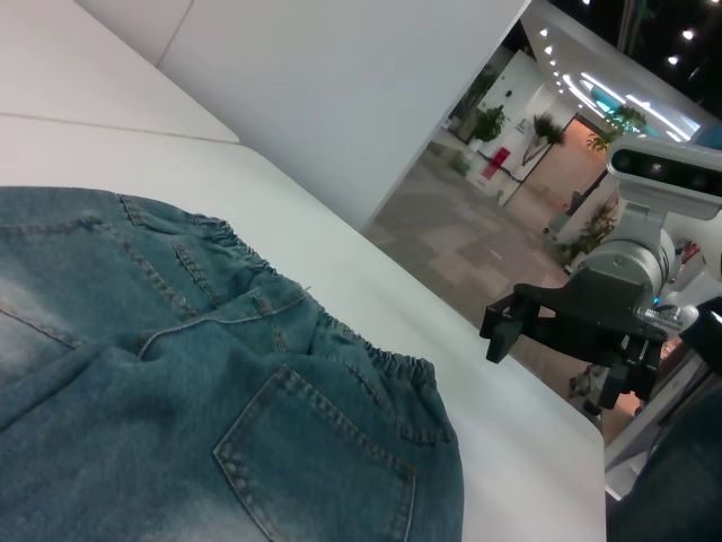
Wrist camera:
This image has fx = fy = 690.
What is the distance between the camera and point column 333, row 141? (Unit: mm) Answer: I'd say 910 mm.
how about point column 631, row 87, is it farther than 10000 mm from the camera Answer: nope
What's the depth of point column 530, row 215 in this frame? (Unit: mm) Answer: Close to 5859 mm.
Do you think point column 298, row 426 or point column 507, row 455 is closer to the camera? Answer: I'd say point column 298, row 426.
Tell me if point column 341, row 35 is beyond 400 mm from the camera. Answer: yep
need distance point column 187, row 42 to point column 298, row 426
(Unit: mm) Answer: Roughly 703 mm.
